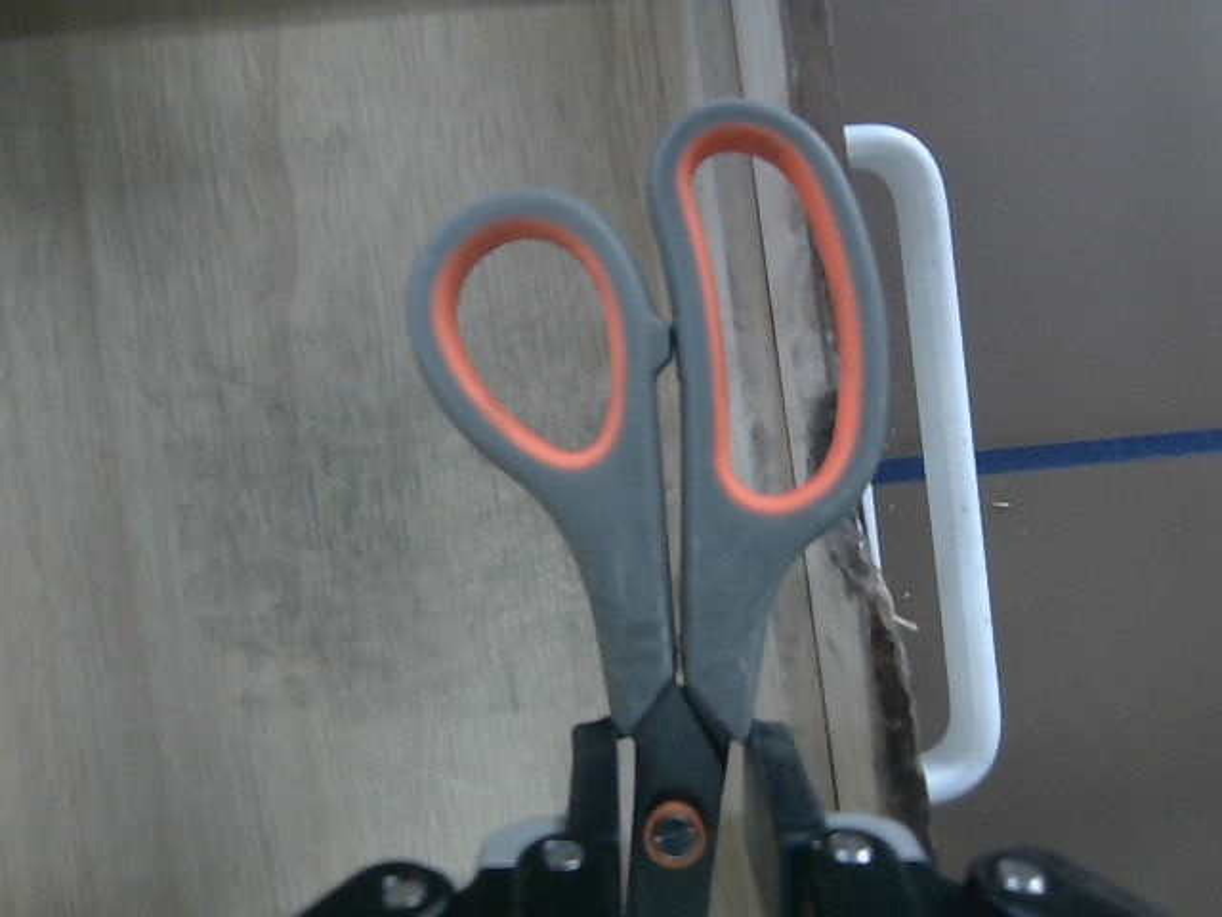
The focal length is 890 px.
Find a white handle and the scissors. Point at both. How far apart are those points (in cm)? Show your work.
White handle: at (884, 151), depth ≈ 21.1 cm
Scissors: at (600, 491), depth ≈ 14.2 cm
Difference across the image ≈ 10.3 cm
Depth difference = 21.1 − 14.2 = 6.9 cm
Total distance = √(difference across the image² + depth difference²) = √(10.3² + 6.9²) = 12.4 cm
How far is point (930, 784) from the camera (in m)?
0.223
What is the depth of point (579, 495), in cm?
14.3
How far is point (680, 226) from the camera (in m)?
0.140
